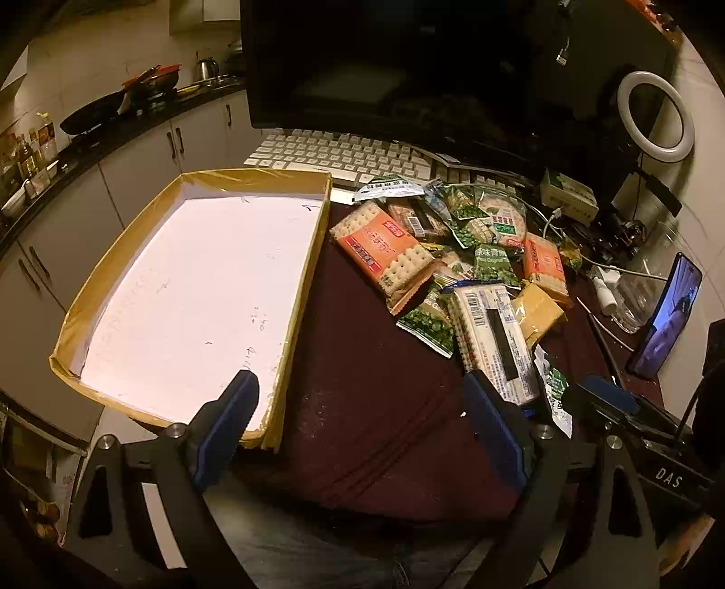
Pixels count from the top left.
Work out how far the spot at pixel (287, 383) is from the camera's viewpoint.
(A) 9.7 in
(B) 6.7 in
B
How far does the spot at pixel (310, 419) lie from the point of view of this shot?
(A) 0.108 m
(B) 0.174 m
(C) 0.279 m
B
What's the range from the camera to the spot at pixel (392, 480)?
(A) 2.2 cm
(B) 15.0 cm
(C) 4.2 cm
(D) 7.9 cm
B
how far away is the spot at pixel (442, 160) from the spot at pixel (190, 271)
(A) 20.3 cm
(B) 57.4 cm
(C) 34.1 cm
C
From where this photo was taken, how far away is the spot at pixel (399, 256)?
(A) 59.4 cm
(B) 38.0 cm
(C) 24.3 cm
C
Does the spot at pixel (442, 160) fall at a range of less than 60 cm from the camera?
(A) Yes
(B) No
A
